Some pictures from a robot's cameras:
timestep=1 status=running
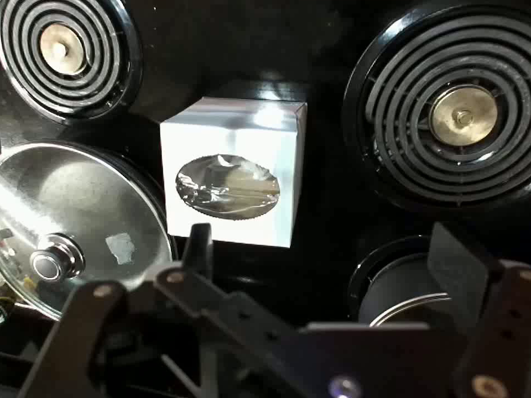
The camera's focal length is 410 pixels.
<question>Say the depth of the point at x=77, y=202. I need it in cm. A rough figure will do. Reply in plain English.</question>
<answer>Maybe 51 centimeters.</answer>
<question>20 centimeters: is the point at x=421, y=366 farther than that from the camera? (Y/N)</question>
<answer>N</answer>
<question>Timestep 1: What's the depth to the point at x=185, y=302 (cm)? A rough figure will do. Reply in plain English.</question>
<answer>It's roughly 10 centimeters from the lens.</answer>
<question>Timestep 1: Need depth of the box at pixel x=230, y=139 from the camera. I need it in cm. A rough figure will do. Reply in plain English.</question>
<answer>It's about 34 centimeters away.</answer>
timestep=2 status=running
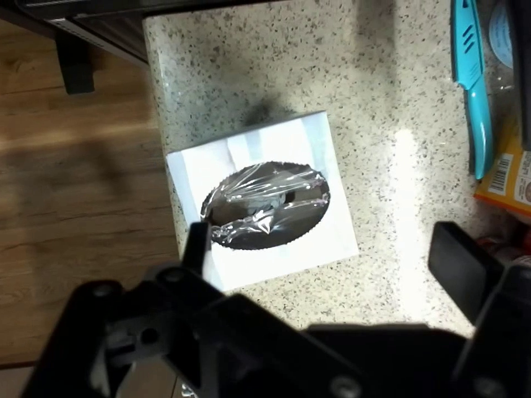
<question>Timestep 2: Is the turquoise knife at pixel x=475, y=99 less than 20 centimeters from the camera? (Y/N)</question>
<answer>N</answer>
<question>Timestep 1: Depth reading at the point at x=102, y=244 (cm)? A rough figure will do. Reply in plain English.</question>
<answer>About 48 centimeters.</answer>
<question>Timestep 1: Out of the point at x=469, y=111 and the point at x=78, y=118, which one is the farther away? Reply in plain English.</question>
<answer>It's the point at x=78, y=118.</answer>
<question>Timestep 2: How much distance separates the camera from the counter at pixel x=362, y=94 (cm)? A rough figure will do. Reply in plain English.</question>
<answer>About 42 centimeters from the camera.</answer>
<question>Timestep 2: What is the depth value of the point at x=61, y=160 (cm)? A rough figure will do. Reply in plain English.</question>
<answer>I'd estimate 125 centimeters.</answer>
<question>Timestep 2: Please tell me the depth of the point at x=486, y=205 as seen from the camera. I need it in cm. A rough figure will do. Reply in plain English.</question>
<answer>About 44 centimeters from the camera.</answer>
